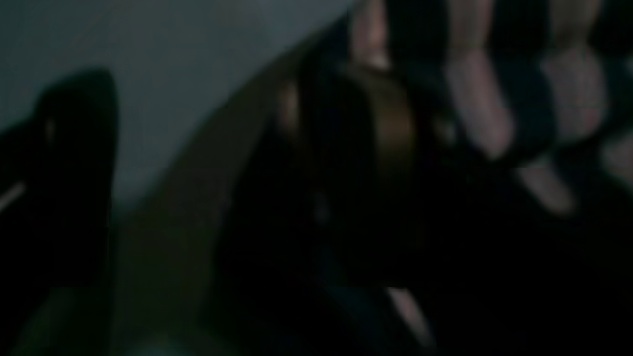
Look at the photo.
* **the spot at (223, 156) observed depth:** 152mm
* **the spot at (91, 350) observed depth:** 148mm
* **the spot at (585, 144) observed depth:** 156mm
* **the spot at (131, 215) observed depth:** 150mm
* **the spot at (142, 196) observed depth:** 150mm
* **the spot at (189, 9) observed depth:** 154mm
